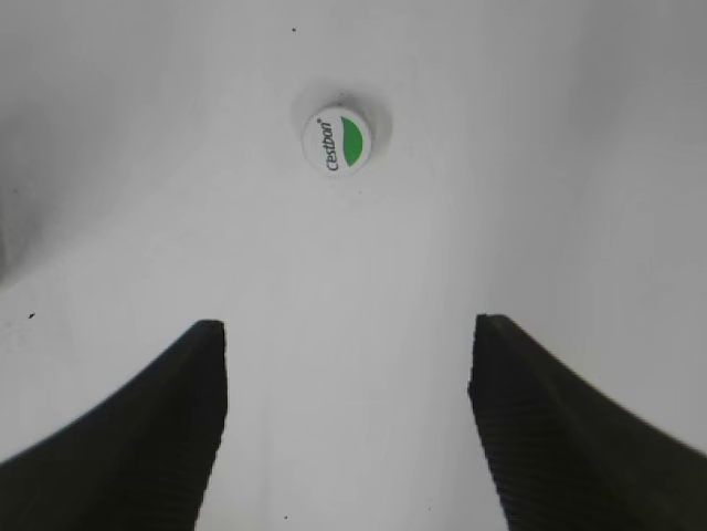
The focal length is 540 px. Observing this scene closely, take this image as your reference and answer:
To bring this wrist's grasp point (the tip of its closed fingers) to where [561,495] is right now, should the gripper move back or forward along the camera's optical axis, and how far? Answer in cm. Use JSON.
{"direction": "back", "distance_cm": 4.5}

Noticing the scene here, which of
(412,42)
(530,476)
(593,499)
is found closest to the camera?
(593,499)

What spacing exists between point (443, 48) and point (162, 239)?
15.8 centimetres

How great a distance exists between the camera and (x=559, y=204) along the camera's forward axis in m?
0.238

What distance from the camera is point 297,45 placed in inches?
8.94

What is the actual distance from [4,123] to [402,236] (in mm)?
192

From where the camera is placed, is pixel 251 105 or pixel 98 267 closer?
pixel 251 105

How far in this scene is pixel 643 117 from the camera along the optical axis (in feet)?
0.728

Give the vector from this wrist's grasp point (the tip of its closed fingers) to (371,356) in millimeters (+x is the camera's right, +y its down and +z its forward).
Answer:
(9, 31, 154)

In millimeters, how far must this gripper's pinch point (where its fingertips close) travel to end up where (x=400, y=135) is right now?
137

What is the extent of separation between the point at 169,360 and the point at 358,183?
159mm

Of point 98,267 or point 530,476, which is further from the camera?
point 98,267

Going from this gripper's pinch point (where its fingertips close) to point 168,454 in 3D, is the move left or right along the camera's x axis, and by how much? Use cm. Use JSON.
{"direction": "left", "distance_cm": 2.9}

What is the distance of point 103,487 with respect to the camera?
0.065 metres

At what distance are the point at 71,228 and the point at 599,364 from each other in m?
0.265

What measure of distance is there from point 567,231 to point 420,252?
0.065 metres

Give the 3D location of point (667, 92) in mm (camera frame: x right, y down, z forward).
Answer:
(124, -61, 218)

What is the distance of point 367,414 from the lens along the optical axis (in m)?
0.287

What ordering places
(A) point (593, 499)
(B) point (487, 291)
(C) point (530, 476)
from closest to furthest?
(A) point (593, 499), (C) point (530, 476), (B) point (487, 291)

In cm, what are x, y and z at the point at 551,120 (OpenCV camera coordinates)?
(8.1, -5.2, 22.6)

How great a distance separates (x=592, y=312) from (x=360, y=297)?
0.108 meters

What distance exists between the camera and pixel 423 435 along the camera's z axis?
0.288m

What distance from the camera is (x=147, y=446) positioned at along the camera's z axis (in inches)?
3.09

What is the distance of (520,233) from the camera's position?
0.802 feet

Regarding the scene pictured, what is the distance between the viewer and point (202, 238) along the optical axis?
0.264 m

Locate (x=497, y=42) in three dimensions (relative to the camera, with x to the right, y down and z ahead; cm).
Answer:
(5.7, -8.1, 21.8)

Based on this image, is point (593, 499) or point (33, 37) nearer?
point (593, 499)
